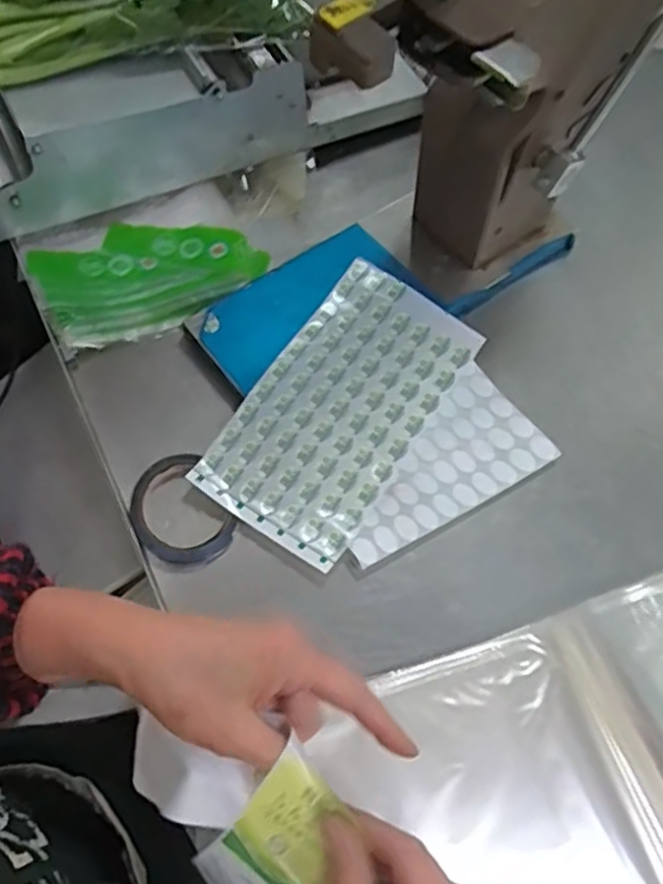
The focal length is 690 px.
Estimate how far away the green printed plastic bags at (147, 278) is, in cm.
65.8
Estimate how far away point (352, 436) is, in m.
0.592
